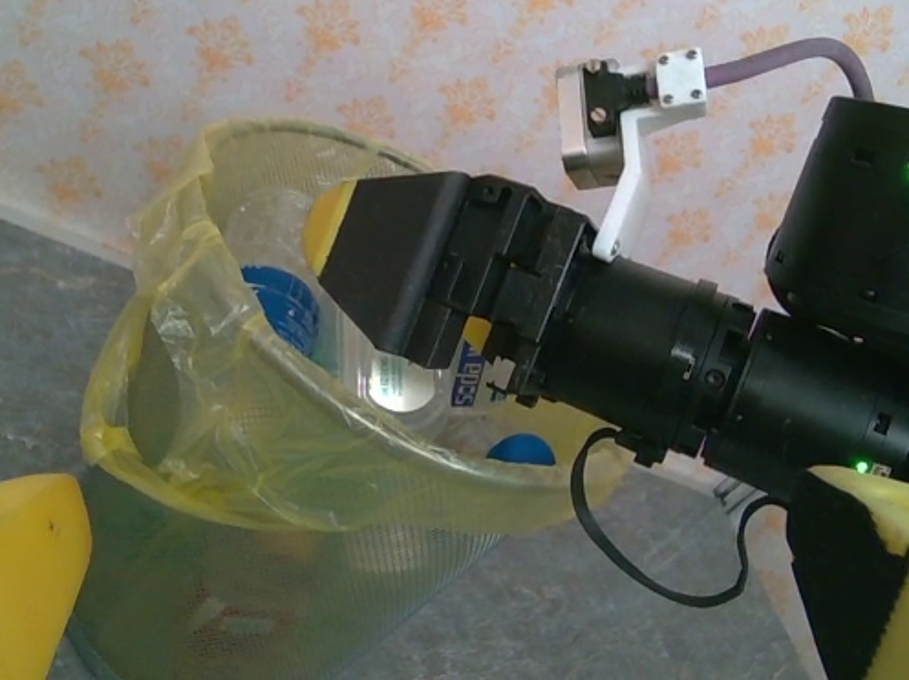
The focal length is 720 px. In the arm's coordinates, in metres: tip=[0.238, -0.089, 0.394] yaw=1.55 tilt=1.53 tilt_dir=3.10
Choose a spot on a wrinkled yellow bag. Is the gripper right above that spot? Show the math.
Wrinkled yellow bag: pixel (269, 446)
Going straight down, the gripper lands: below the image
Error right in the image ≈ 0.014 m
Error up in the image ≈ 0.139 m
Image right, in the arm's axes = (cos(yaw), sin(yaw)) = (cos(1.55), sin(1.55)) = (0.021, 1.000)
Image up, in the arm's axes = (-sin(yaw), cos(yaw)) = (-1.000, 0.021)
Move = error right × image right + error up × image up = 0.014 × (0.021, 1.000) + 0.139 × (-1.000, 0.021) = (-0.139, 0.017) m
Goal = tip + move = (0.238, -0.089) + (-0.139, 0.017) = (0.099, -0.072) m
Distance to move = √((-0.139)² + 0.017²) = 0.140 m
Lined up (within 0.02 m)? 0.140 ≥ 0.02, so no
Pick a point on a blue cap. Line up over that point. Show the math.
Blue cap: pixel (520, 446)
Going straight down, the gripper lands: below the image
Error right in the image ≈ 0.128 m
Error up in the image ≈ 0.190 m
Image right, in the arm's axes = (cos(yaw), sin(yaw)) = (cos(1.55), sin(1.55)) = (0.021, 1.000)
Image up, in the arm's axes = (-sin(yaw), cos(yaw)) = (-1.000, 0.021)
Move = error right × image right + error up × image up = 0.128 × (0.021, 1.000) + 0.190 × (-1.000, 0.021) = (-0.187, 0.132) m
Goal = tip + move = (0.238, -0.089) + (-0.187, 0.132) = (0.051, 0.043) m
Distance to move = √((-0.187)² + 0.132²) = 0.229 m
Lined up before the move (within 0.02 m)? 0.229 ≥ 0.02, so no
